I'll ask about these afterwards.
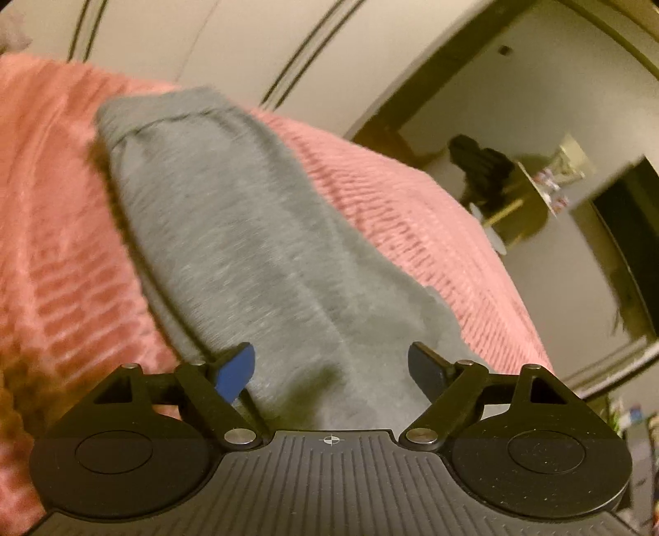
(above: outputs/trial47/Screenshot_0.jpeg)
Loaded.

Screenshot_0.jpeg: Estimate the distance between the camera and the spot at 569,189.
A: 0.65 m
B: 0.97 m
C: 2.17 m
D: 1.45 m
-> D
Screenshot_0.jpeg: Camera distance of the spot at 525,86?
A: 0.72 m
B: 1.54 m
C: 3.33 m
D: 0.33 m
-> B
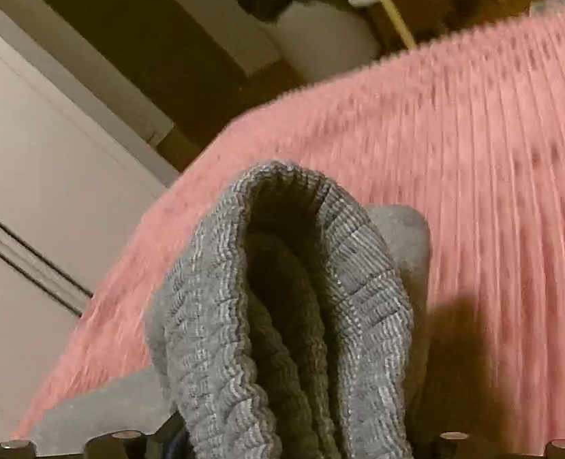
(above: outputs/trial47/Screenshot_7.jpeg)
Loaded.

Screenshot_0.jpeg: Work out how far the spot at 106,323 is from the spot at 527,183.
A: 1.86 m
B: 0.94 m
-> A
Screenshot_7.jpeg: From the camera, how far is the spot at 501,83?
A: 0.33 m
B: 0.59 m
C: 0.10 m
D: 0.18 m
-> A
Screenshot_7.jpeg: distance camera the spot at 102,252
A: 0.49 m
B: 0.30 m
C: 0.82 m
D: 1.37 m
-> D
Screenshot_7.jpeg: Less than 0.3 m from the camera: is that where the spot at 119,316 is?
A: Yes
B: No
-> B
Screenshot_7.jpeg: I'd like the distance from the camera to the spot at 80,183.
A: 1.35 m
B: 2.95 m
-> A
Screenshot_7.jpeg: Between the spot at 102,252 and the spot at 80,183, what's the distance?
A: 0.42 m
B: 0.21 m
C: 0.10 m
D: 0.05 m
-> B
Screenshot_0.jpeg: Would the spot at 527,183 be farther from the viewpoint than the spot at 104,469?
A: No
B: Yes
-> B
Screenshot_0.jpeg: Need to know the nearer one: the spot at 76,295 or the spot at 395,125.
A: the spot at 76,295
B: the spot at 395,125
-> A
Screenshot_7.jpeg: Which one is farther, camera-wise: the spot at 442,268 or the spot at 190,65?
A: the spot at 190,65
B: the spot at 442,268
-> A
